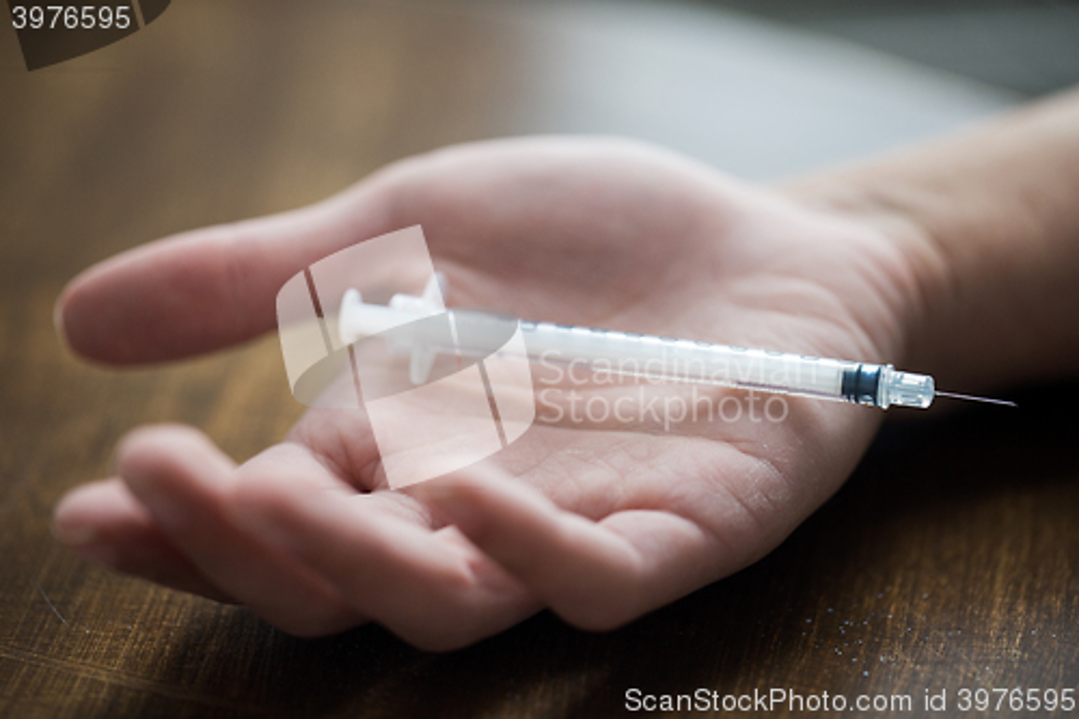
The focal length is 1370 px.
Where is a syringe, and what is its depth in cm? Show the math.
Position in the image: (631, 353)
Endpoints: (339, 320), (1013, 404)
Apparent size = √((1013 − 339)² + (404 − 320)²) = 679 px
Physical size ≈ 11.3 cm
Distance = focal length × physical size ÷ apparent size = 1370 × 11.3 ÷ 679 = 22.8 cm
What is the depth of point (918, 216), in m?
0.263
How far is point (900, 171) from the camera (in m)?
0.277
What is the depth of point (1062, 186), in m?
0.259
